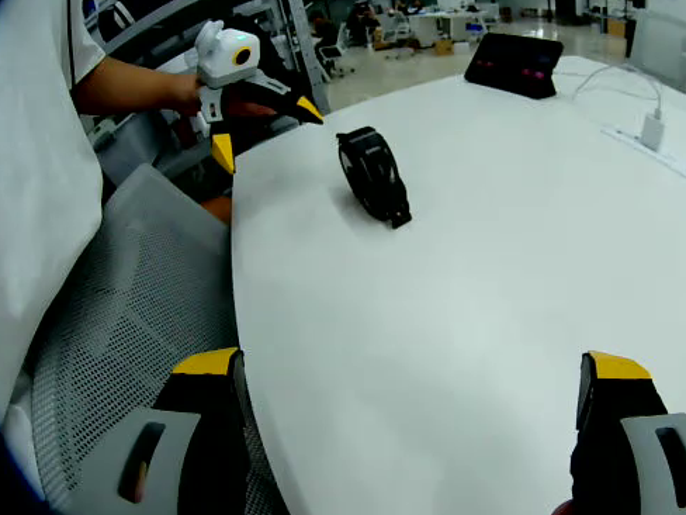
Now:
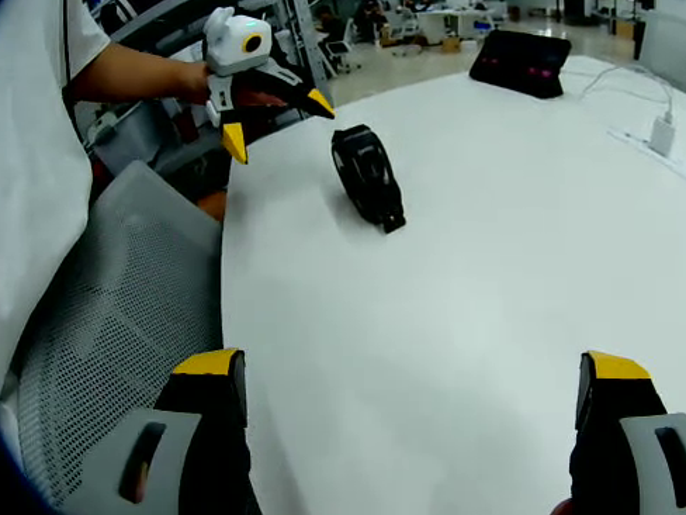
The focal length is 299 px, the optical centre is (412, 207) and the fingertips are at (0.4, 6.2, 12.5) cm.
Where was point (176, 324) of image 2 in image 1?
[188, 323]
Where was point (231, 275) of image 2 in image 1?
[242, 274]
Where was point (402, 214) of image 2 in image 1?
[408, 211]
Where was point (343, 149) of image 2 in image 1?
[351, 150]
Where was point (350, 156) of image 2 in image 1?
[358, 156]
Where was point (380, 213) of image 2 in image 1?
[387, 210]
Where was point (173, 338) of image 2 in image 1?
[186, 337]
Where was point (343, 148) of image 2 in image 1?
[351, 149]
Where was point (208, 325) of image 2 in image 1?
[221, 324]
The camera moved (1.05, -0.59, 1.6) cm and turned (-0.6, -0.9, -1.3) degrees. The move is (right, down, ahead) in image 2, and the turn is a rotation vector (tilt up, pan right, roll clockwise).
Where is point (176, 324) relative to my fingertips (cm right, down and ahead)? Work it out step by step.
Same point in image 1: (188, 323)
Lens distortion: too large to triangulate
Depth ~ 20.6 cm
Right of the camera ~ -22.9 cm
Down from the camera ~ 11.4 cm
Offset = (right, down, depth) - fingertips = (-22.9, 11.4, 20.6) - (0.4, 6.2, 12.5) = (-23.3, 5.2, 8.1) cm
If I closed now, would that point be between the fingertips? no
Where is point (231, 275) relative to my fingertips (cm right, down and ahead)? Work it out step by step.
Same point in image 1: (242, 274)
Lens distortion: too large to triangulate
Depth ~ 27.4 cm
Right of the camera ~ -19.5 cm
Down from the camera ~ 7.3 cm
Offset = (right, down, depth) - fingertips = (-19.5, 7.3, 27.4) - (0.4, 6.2, 12.5) = (-19.9, 1.1, 14.9) cm
If I closed now, would that point be between the fingertips? no
